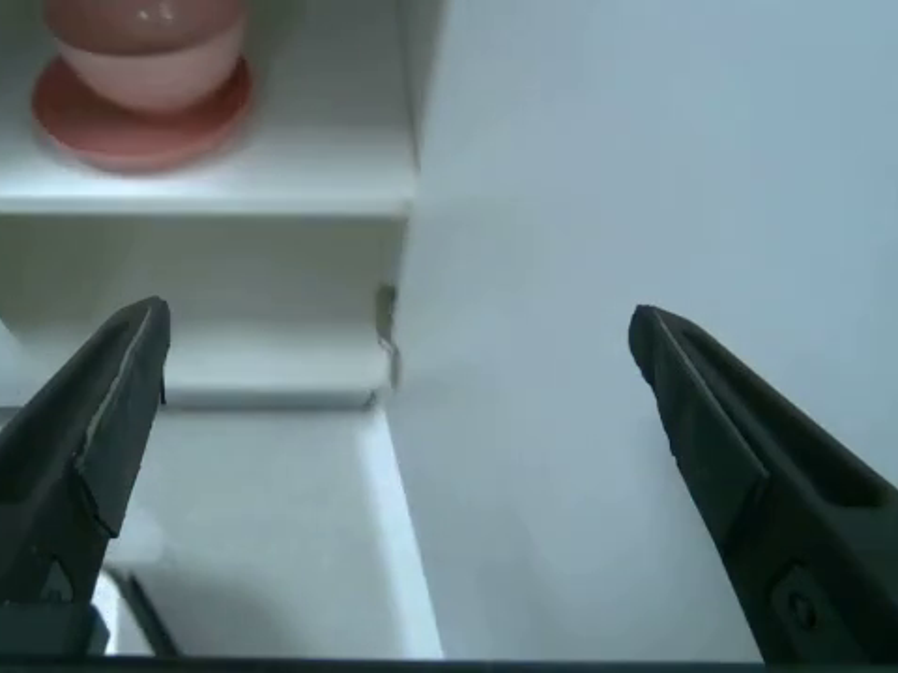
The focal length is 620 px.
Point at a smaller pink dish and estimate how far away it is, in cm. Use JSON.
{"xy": [126, 141], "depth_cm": 46.4}
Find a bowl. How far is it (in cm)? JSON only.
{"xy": [130, 40], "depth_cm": 51.1}
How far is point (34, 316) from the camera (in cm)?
72.3
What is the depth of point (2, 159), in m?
0.471
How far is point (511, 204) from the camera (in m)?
0.309
